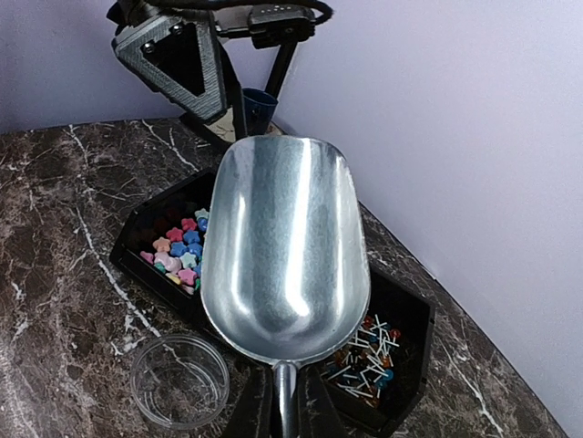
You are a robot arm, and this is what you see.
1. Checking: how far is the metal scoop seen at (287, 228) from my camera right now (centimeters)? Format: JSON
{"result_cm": 13.3}
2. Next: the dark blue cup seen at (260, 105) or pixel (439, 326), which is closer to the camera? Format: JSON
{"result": "pixel (439, 326)"}
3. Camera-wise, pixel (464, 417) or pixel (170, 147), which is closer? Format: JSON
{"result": "pixel (464, 417)"}
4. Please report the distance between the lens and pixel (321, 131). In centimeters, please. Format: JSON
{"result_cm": 74.4}
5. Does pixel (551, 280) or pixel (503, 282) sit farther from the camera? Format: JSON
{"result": "pixel (503, 282)"}
